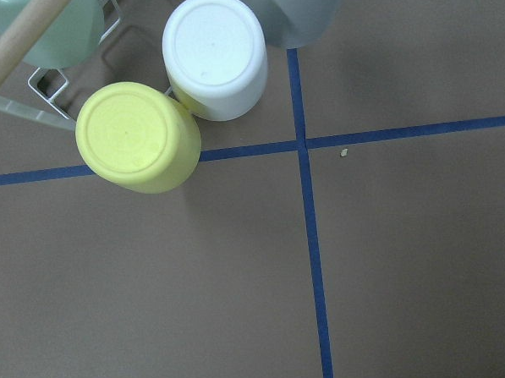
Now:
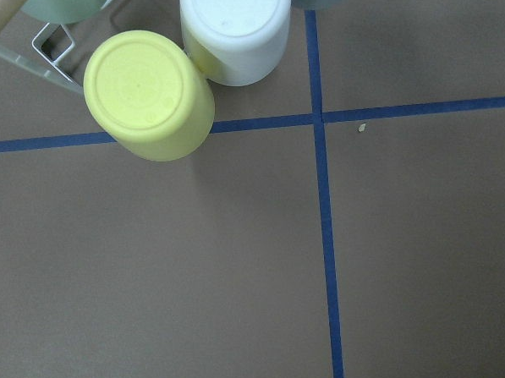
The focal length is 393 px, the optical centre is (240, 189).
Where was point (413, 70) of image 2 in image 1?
[391, 97]
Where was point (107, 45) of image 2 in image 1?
[96, 96]
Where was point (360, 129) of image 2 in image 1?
[343, 154]
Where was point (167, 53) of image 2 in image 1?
[152, 103]
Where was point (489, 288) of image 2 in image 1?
[472, 303]
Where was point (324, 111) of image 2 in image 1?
[307, 137]
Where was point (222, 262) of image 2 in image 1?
[214, 285]
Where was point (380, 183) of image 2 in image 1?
[363, 205]
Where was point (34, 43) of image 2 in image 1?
[30, 82]
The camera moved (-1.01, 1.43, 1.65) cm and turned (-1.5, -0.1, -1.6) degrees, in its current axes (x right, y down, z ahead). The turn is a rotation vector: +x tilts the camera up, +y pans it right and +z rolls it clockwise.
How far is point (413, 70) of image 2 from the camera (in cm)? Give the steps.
In image 1: (391, 97)
Lens distortion: small
Without the rotation = (391, 97) rotated by (1.5, 0.1, 1.6) degrees = (395, 90)
Shift in y = 90 - 70 = 20 px
Pixels from centre = 90 - 189 = -99 px
Depth = (focal length · move down - pixels from centre · move ahead) / shift = (393 · 1.43 - (-99) · 1.65) / 20 = (561.99 - (-163.35)) / 20 = 725.34 / 20 = 36.3 cm
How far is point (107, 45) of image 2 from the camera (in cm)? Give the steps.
In image 1: (96, 96)
Lens distortion: small
Without the rotation = (96, 96) rotated by (1.5, 0.1, 1.6) degrees = (99, 81)
Shift in y = 81 - 45 = 36 px
Pixels from centre = 81 - 189 = -108 px
Depth = (focal length · move down - pixels from centre · move ahead) / shift = (393 · 1.43 - (-108) · 1.65) / 36 = (561.99 - (-178.2)) / 36 = 740.19 / 36 = 20.6 cm
